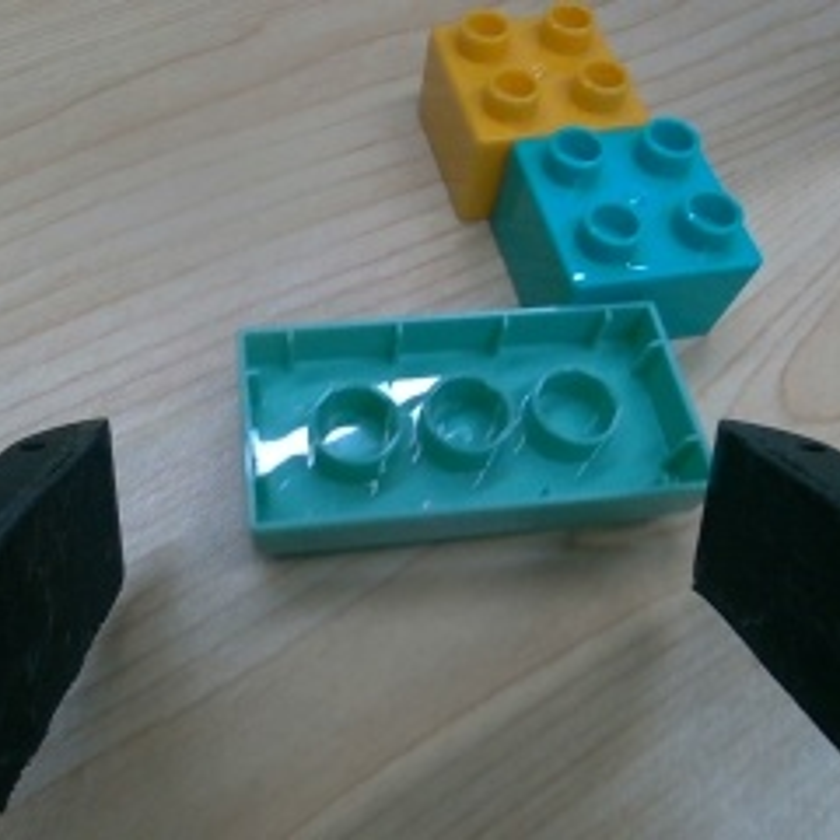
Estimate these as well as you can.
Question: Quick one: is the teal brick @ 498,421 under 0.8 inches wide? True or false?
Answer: false

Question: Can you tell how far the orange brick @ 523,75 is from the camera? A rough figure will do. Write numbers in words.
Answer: five inches

